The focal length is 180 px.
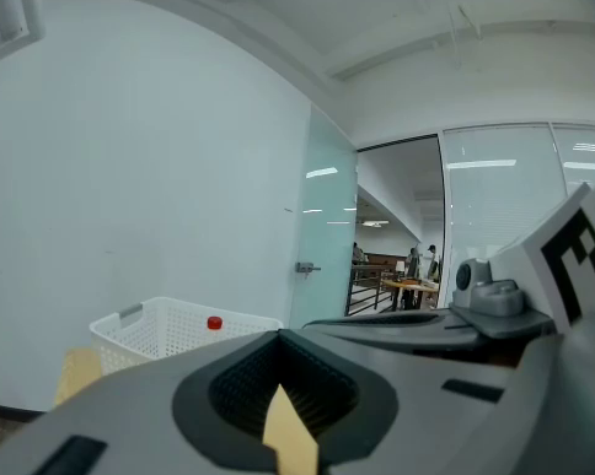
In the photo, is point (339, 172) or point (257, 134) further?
point (339, 172)

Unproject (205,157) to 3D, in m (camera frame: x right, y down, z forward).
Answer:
(-0.508, -0.456, 0.926)

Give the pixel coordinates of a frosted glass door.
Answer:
[328,231]

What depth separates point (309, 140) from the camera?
1544 millimetres

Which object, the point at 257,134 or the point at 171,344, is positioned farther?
the point at 257,134

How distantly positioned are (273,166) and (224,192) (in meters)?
0.44

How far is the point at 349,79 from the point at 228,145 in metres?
2.48

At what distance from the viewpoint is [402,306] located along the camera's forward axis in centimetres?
368.5

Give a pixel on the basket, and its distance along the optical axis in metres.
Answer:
(157, 330), 0.411 metres

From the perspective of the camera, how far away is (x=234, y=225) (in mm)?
1070

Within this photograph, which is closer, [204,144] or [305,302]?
[204,144]

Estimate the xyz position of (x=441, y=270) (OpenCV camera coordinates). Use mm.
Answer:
(1255, 281, 1415)

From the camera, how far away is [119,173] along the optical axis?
2.013 ft

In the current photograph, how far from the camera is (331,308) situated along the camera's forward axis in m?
1.78

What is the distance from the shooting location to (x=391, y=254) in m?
4.35

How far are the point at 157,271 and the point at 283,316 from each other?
0.94 metres

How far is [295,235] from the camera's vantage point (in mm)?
1444

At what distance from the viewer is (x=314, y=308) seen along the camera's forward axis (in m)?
1.60

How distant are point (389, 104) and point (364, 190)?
1.17 meters
